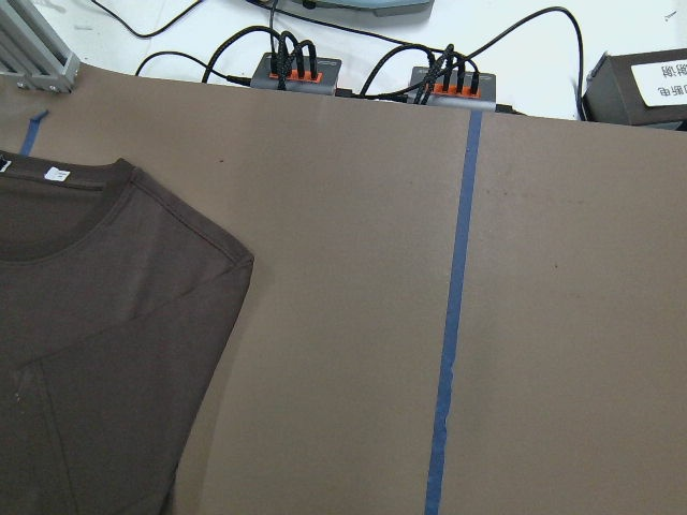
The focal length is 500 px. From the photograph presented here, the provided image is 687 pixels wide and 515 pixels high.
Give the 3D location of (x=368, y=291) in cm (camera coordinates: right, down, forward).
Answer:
(1.9, 2.8, 39.5)

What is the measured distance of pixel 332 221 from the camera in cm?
41.5

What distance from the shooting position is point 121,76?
0.47 metres

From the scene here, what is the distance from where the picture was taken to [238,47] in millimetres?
608

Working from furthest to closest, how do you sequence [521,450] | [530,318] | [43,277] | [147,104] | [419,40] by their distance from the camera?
[419,40] > [147,104] > [43,277] > [530,318] > [521,450]

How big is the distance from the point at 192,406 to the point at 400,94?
0.37 metres

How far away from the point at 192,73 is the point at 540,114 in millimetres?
405

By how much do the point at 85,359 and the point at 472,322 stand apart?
0.30 m

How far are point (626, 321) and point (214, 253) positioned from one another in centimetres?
32.7

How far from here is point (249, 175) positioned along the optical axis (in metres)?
0.43

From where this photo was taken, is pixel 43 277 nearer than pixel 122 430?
No

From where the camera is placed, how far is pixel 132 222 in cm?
42.6

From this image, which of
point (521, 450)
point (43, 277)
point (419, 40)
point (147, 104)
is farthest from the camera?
point (419, 40)

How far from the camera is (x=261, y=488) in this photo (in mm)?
354

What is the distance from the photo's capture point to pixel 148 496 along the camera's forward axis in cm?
35.6

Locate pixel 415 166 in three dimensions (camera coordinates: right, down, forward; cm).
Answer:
(6.1, -7.7, 42.7)

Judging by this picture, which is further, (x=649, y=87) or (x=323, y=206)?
(x=649, y=87)

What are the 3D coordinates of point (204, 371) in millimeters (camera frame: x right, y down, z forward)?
(-108, 89, 383)

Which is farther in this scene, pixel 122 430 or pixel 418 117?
pixel 418 117

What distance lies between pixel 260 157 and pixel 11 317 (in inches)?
9.61

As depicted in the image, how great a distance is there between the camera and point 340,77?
58.0 cm

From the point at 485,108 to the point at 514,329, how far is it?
0.26 meters

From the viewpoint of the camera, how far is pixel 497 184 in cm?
41.7
